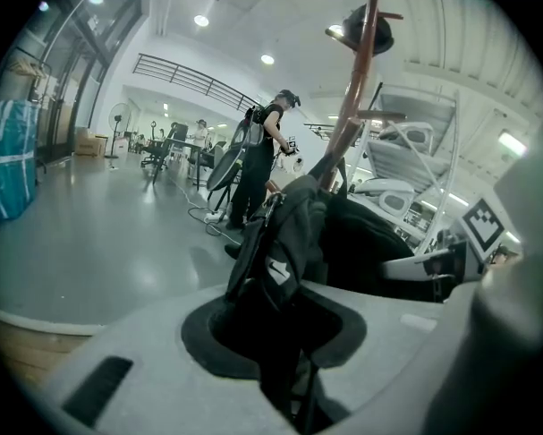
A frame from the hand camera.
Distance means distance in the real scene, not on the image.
Straight-line distance, the point at <392, 217> to the point at <153, 163>: 418.0cm.
The distance from the point at <195, 221> to the point at <156, 157> is 264.1cm.
When the point at <290, 97> and the point at <206, 281> are compared by camera distance, the farther is the point at <290, 97>.
Of the point at <195, 221> and the point at <392, 217>, the more distant from the viewpoint is the point at <195, 221>.
The point at <373, 200> sits 73.3cm from the camera.
Measured from the camera, the point at <156, 157> is 241.4cm away.
